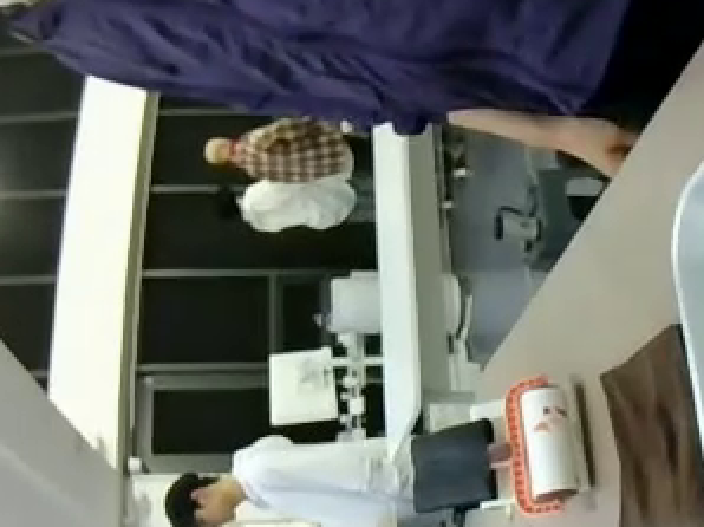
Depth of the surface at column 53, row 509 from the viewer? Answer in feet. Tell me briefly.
About 14.3 ft.
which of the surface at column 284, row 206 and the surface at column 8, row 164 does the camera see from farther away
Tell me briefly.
the surface at column 8, row 164
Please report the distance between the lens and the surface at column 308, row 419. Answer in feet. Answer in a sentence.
It's 17.4 ft away.
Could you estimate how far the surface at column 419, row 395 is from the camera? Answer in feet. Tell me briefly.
Close to 6.6 ft.
